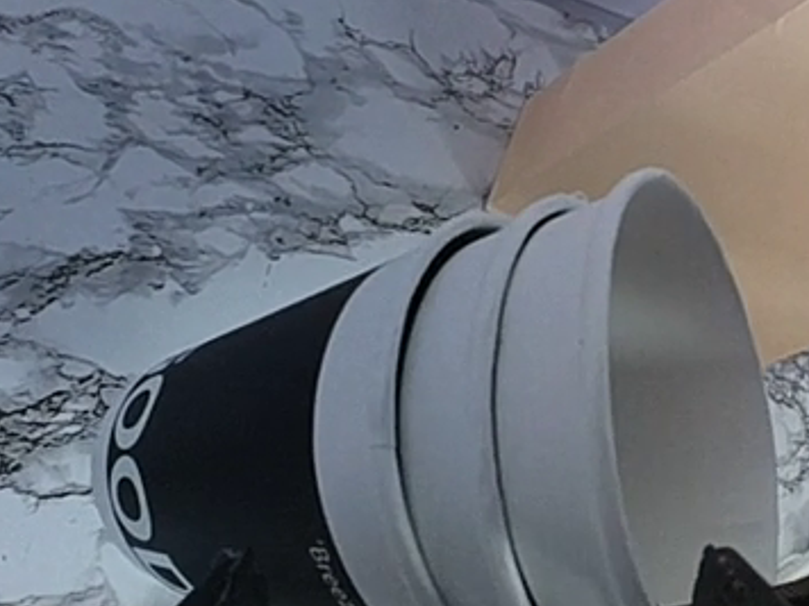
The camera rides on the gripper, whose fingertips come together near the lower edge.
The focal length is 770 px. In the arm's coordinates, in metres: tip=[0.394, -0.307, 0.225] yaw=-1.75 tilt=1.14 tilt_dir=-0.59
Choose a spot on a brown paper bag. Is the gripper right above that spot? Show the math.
Brown paper bag: at (798, 137)
Going straight down, the gripper lands at: (478, 595)
Gap right in the image: about 0.233 m
Gap up in the image: about 0.202 m
Image right, in the arm's axes = (cos(yaw), sin(yaw)) = (cos(-1.75), sin(-1.75)) = (-0.178, -0.984)
Image up, in the arm's axes = (-sin(yaw), cos(yaw)) = (0.984, -0.178)
Move = gap right * image right + gap up * image up = 0.233 * (-0.178, -0.984) + 0.202 * (0.984, -0.178) = (0.157, -0.265) m
Goal = tip + move = (0.394, -0.307) + (0.157, -0.265) = (0.551, -0.572) m
Distance to move = sqrt(0.157^2 + (-0.265)^2) = 0.308 m
Lined up (within 0.02 m)? 0.308 >= 0.02, so no
